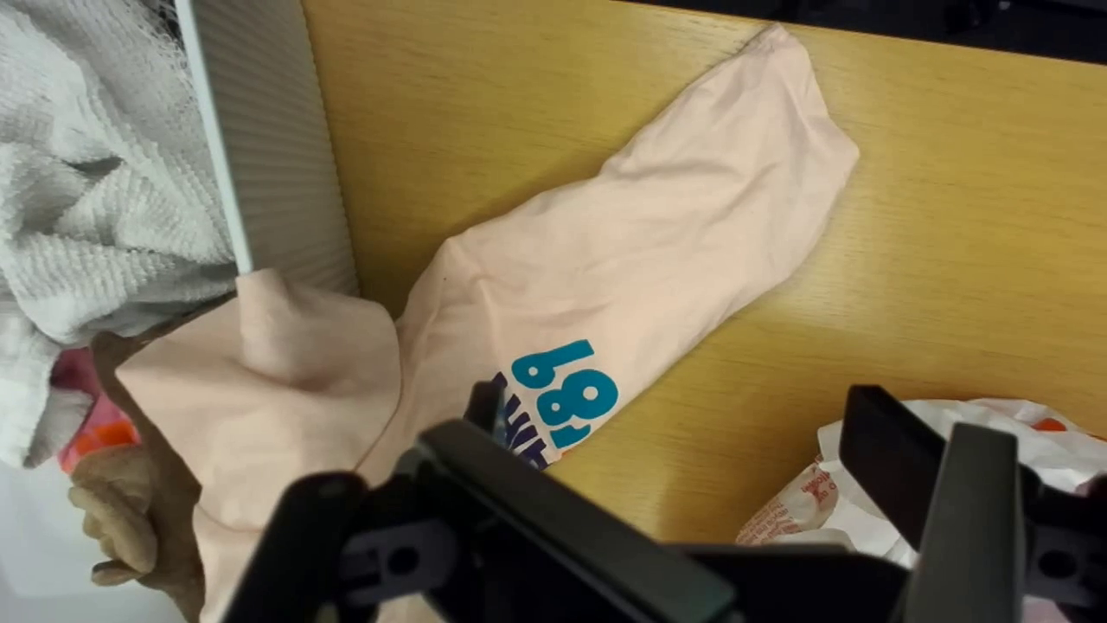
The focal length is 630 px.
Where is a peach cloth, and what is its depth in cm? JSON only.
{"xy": [605, 273], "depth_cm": 36.9}
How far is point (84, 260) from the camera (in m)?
0.292
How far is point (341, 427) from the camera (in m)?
0.245
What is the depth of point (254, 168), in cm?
24.4
